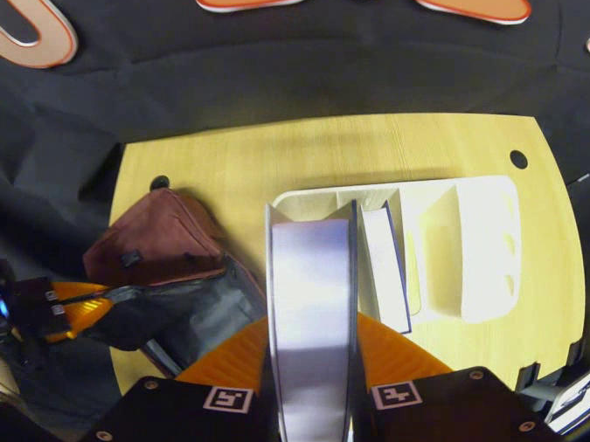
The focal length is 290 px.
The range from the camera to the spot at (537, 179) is 48 cm.
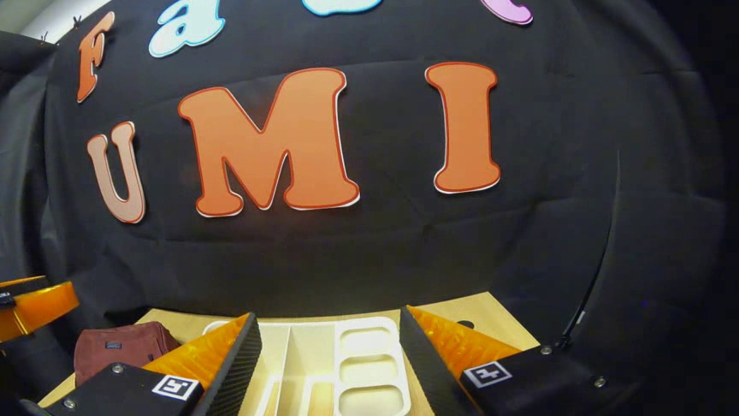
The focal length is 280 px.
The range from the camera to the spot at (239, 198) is 52 cm.
